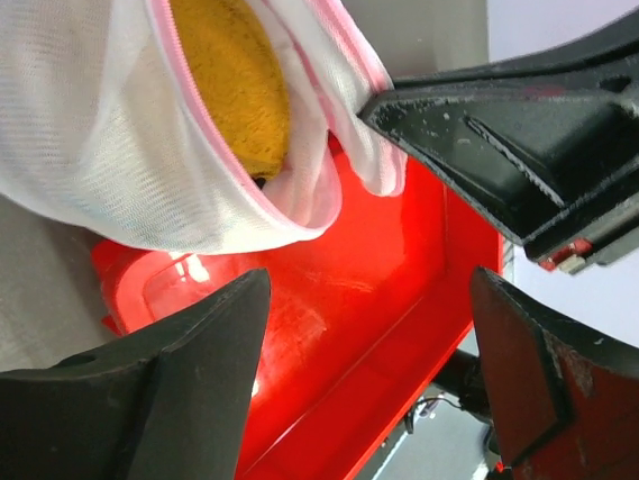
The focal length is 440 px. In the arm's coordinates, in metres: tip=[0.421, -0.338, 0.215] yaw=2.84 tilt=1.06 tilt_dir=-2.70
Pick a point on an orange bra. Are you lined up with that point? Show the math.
Orange bra: at (230, 75)
Where the gripper would land, going straight down: (259, 248)
Offset right in the image ≈ 0.013 m, ignoring height (the point only appears left of the landing spot because of the viewpoint)
Offset up in the image ≈ 0.071 m
Image right, in the arm's axes = (cos(yaw), sin(yaw)) = (cos(2.84), sin(2.84)) = (-0.955, 0.297)
Image up, in the arm's axes = (-sin(yaw), cos(yaw)) = (-0.297, -0.955)
Move = offset right × image right + offset up × image up = 0.013 × (-0.955, 0.297) + 0.071 × (-0.297, -0.955) = (-0.034, -0.064) m
Goal = tip + move = (0.421, -0.338) + (-0.034, -0.064) = (0.387, -0.402) m
Length of the move = √((-0.034)² + (-0.064)²) = 0.072 m
Lined up (within 0.02 m)? 0.072 ≥ 0.02, so no
